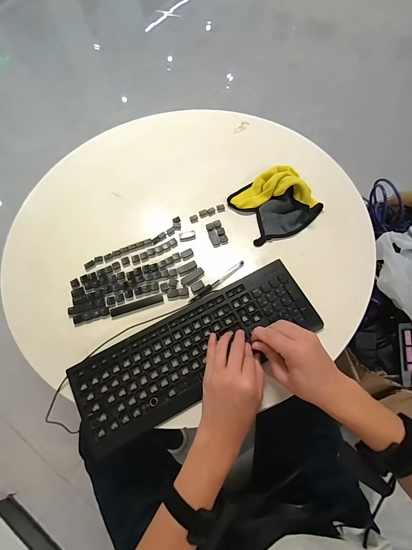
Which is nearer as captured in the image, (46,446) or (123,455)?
(123,455)

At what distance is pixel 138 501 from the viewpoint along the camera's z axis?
0.54m

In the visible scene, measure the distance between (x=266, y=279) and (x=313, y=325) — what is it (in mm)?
112

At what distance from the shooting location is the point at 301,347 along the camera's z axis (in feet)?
1.21

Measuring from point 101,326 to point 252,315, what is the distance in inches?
10.94

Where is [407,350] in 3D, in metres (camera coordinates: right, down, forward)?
(0.467, 0.174, 0.633)

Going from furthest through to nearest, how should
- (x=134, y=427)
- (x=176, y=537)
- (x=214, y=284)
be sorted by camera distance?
(x=214, y=284) → (x=134, y=427) → (x=176, y=537)

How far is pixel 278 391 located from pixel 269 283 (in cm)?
18.1

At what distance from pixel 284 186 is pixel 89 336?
0.48 metres

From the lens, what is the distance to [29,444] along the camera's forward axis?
3.405ft

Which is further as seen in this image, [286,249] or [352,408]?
[286,249]

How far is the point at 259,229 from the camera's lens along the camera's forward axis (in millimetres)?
575

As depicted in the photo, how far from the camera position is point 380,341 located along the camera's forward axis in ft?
2.44

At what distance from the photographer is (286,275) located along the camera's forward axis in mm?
507

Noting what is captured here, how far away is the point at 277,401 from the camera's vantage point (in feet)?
1.42

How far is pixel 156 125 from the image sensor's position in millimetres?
730

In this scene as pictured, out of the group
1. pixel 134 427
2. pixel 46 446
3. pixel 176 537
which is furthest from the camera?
pixel 46 446

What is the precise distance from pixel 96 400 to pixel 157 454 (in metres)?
0.23

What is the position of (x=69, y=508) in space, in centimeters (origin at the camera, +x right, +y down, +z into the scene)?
(-47.8, 81.5, 95.5)

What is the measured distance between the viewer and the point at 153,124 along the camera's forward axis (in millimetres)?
734

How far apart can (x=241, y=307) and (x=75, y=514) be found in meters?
1.04

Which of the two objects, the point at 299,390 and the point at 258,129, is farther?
the point at 258,129

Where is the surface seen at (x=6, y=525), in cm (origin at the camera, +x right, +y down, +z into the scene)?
(-63.3, 79.4, 86.9)
